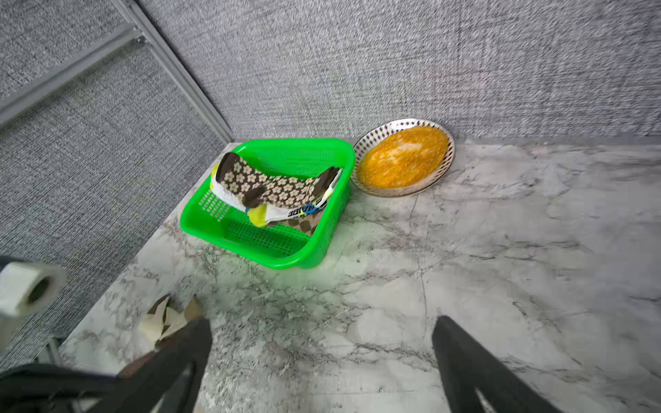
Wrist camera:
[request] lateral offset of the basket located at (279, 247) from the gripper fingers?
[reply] Left: 95 millimetres.
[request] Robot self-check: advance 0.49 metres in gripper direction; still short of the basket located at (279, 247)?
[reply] No.
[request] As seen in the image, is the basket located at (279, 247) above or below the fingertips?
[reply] Above.
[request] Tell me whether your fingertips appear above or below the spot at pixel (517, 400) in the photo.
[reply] Above.
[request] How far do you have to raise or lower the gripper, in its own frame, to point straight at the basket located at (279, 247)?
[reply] Down: 216 millimetres.
